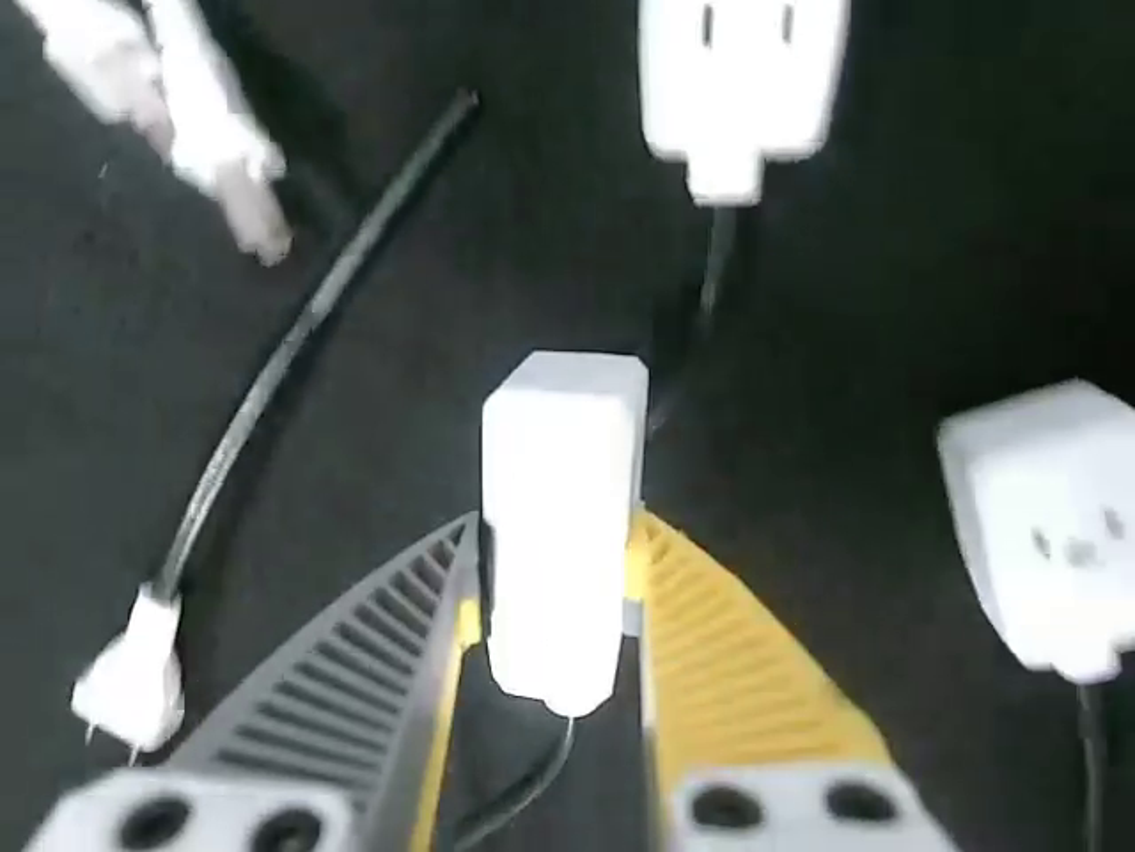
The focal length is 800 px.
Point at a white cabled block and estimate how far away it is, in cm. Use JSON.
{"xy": [559, 515], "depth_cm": 12.8}
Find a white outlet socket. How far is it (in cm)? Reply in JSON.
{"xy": [743, 80], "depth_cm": 14.5}
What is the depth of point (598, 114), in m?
0.178
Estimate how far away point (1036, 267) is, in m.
0.167
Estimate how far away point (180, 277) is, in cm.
20.7
